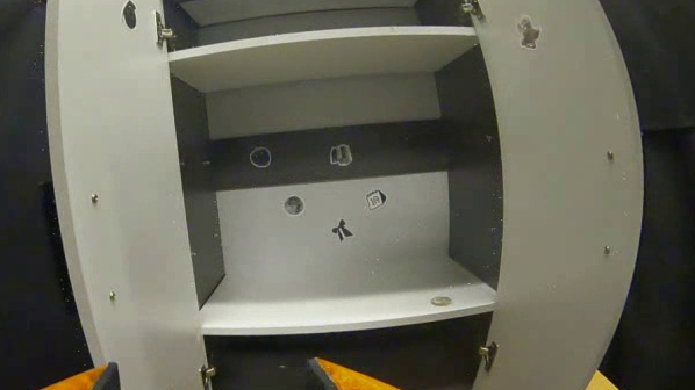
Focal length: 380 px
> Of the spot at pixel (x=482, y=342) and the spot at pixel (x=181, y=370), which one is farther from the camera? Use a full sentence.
Measured from the camera, the farther of the spot at pixel (x=181, y=370) and the spot at pixel (x=482, y=342) is the spot at pixel (x=482, y=342).
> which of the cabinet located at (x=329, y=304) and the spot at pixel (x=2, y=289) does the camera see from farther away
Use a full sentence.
Depth comparison of the cabinet located at (x=329, y=304) and the spot at pixel (x=2, y=289): the farther is the spot at pixel (x=2, y=289).
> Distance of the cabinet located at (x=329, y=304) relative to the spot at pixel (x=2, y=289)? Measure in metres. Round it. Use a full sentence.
From the spot at pixel (x=2, y=289) to the cabinet located at (x=329, y=304) it is 0.94 m.
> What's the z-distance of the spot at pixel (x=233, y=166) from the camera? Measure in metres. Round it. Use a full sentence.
The image puts the spot at pixel (x=233, y=166) at a depth of 0.71 m.
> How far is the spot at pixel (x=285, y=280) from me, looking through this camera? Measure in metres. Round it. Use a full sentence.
The spot at pixel (x=285, y=280) appears at a camera distance of 0.72 m.
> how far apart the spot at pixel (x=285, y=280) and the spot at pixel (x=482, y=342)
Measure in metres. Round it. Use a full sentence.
The direct distance between the spot at pixel (x=285, y=280) and the spot at pixel (x=482, y=342) works out to 0.41 m.
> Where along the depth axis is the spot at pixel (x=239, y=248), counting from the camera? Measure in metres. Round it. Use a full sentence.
The distance from the camera to the spot at pixel (x=239, y=248) is 0.73 m.
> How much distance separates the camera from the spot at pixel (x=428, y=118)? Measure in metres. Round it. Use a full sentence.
The camera's distance to the spot at pixel (x=428, y=118) comes out to 0.75 m.
